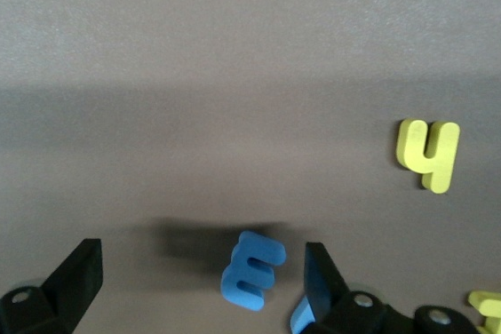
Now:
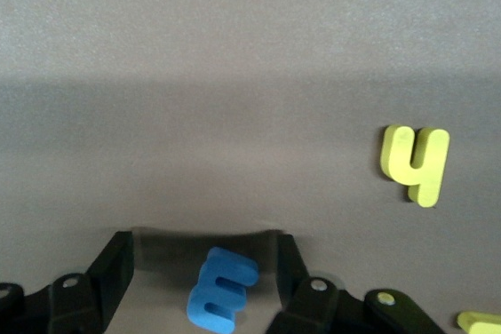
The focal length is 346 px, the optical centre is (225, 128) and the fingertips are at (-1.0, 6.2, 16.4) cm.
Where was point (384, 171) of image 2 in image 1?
[399, 161]
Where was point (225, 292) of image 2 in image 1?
[255, 271]
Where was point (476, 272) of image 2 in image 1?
[486, 253]
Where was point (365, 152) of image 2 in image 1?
[382, 143]
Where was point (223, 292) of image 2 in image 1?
[254, 271]
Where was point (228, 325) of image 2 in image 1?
[258, 302]
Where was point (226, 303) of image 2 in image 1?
[256, 281]
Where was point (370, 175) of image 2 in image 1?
[387, 165]
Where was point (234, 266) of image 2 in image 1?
[263, 247]
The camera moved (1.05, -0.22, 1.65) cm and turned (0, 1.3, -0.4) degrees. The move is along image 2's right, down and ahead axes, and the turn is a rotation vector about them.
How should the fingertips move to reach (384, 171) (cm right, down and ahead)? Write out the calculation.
Same point in image 1: (399, 161)
Lens distortion: small
Corrected for the turn = (399, 161) rotated by (0, -1.3, 0.4) degrees = (389, 162)
Parallax in y = 162 - 171 = -9 px, too small to triangulate
Estimated depth: about 14.5 cm
Right of the camera = (x - centre x) * depth / focal length = (384 - 225) * 14.5 / 346 = 6.7 cm
Down from the camera = (y - centre y) * depth / focal length = (171 - 128) * 14.5 / 346 = 1.8 cm
Offset = (right, down, depth) - fingertips = (6.7, 1.8, 14.5) - (-1.0, 6.2, 16.4) = (7.7, -4.4, -1.9) cm
Between the fingers? no
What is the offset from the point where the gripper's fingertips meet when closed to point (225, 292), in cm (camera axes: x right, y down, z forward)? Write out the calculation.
Same point in image 1: (255, 271)
Lens distortion: small
Corrected for the turn = (255, 271) rotated by (0, -1.3, 0.4) degrees = (246, 271)
Parallax in x = 246 - 225 = 21 px
Pixels from centre = 246 - 225 = 21 px
Depth = (focal length * move right - pixels from centre * move ahead) / parallax = (346 * 1.05 - 21 * 1.65) / 21 = (363.3 - 34.65) / 21 = 328.65 / 21 = 15.6 cm
Right of the camera = (x - centre x) * depth / focal length = (225 - 225) * 15.6 / 346 = 0.0 cm
Down from the camera = (y - centre y) * depth / focal length = (292 - 128) * 15.6 / 346 = 7.4 cm
Offset = (right, down, depth) - fingertips = (0.0, 7.4, 15.6) - (-1.0, 6.2, 16.4) = (1.0, 1.2, -0.8) cm
Between the fingers? maybe
